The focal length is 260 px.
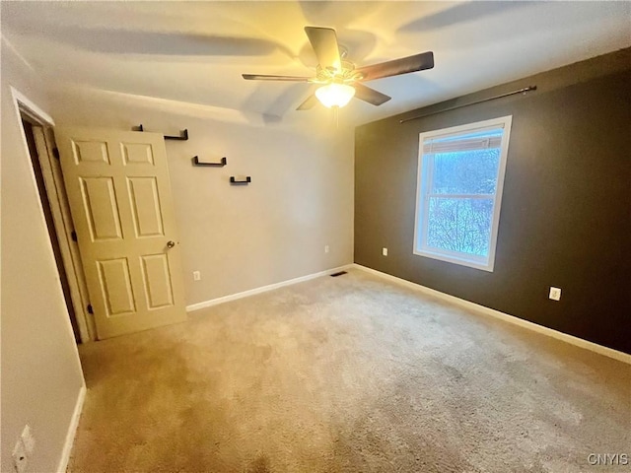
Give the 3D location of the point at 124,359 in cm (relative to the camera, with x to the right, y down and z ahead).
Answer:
(-168, 108, 231)

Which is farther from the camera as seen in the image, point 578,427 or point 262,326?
point 262,326

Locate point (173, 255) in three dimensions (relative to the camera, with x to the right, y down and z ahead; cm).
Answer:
(-154, 21, 285)

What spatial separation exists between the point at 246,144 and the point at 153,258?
1.70 metres

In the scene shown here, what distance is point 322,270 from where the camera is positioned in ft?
14.1

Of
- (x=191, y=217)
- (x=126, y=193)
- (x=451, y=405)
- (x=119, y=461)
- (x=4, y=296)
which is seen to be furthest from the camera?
(x=191, y=217)

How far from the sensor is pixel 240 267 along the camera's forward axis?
348 centimetres

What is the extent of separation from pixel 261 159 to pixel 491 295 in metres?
3.16

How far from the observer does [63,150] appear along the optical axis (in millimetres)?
2275

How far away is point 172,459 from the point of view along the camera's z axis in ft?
4.67

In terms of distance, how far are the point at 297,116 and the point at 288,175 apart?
78 centimetres

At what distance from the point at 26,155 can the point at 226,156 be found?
5.80 ft

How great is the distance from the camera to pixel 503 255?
2.75 m

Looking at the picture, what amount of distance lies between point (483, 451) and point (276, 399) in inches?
49.2

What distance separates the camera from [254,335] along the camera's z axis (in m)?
2.62

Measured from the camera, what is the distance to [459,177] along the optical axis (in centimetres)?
312

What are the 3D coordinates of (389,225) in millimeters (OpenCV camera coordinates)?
(1110, -169, 3916)

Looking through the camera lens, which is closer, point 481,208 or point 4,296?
point 4,296

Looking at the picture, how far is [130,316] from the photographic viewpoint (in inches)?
107

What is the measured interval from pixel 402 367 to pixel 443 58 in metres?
2.45

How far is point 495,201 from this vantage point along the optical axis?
8.95 ft

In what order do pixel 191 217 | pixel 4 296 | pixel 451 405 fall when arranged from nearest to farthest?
1. pixel 4 296
2. pixel 451 405
3. pixel 191 217
